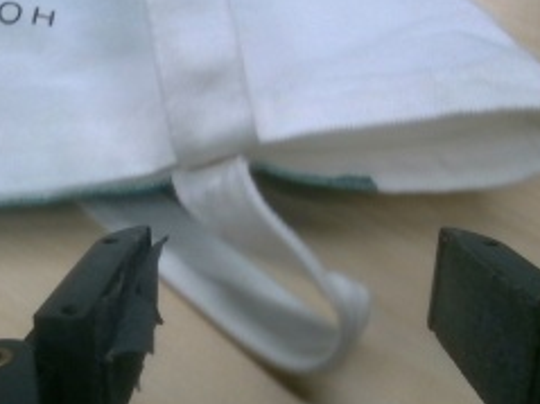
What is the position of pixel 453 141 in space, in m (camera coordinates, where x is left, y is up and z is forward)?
(-0.062, 0.020, 0.169)

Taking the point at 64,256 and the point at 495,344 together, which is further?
the point at 64,256

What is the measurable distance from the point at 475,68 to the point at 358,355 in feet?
0.346

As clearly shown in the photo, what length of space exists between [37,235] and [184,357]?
0.214 feet

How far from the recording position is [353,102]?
164 mm

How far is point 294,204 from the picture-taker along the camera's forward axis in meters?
0.181

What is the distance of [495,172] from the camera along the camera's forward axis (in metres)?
0.177

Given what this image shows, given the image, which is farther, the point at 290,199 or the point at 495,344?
the point at 290,199

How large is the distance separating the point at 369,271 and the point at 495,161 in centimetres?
5.9

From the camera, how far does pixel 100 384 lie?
0.222 ft

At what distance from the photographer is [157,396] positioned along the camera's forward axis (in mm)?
136

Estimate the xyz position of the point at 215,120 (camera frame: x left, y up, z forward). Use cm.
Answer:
(1.7, 2.5, 15.3)

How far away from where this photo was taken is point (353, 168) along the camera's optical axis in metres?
0.170

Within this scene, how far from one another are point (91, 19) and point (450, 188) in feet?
0.514

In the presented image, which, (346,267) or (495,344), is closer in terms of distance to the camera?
(495,344)

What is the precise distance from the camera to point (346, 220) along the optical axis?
180 millimetres

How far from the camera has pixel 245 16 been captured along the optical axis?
8.12 inches

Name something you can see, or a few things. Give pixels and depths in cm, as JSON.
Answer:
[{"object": "loose strap", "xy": [267, 283], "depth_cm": 15.8}]
